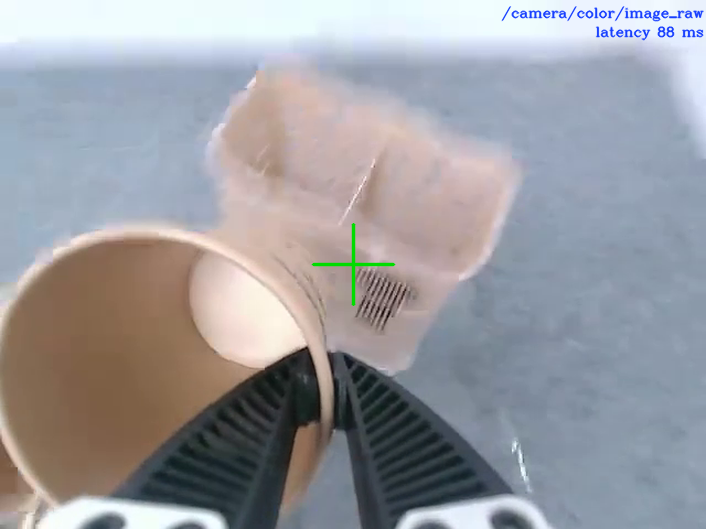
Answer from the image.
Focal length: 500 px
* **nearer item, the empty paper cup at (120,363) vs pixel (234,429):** Pixel (234,429).
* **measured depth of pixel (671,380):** 371 mm.
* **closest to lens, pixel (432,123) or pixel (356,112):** Pixel (356,112).
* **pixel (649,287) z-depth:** 405 mm.
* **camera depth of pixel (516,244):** 413 mm.
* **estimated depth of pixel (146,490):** 79 mm.
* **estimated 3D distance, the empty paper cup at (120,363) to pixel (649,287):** 400 mm.
